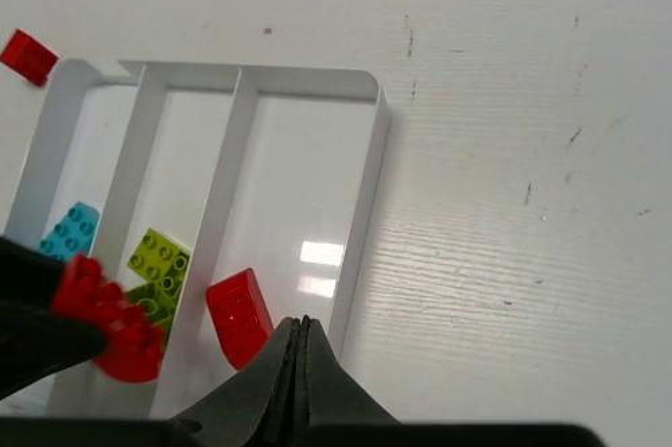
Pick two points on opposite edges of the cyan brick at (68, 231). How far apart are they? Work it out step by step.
Actual size ≈ 3.1 cm
Edges: (58, 222), (89, 248)
Apparent size = √((89 − 58)² + (248 − 222)²) = 40 px
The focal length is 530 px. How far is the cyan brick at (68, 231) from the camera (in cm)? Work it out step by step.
Depth = focal length × actual size / apparent size = 530 × 3.1 / 40 = 41.1 cm
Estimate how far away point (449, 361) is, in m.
0.314
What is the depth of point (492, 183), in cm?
32.7
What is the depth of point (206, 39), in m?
0.413
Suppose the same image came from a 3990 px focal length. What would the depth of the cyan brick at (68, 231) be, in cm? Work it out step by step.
Depth = focal length × actual size / apparent size = 3990 × 3.1 / 40 = 309.2 cm
